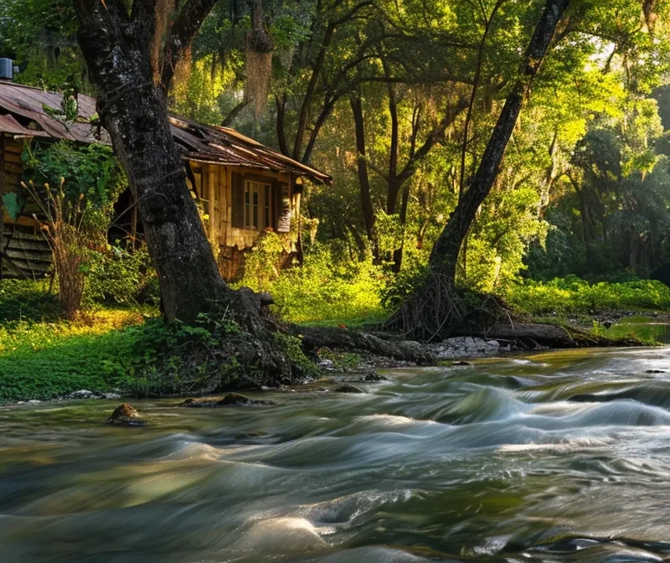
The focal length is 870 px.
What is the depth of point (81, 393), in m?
9.01
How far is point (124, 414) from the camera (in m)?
7.27
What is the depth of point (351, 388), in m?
9.09
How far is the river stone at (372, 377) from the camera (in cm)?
1017.2
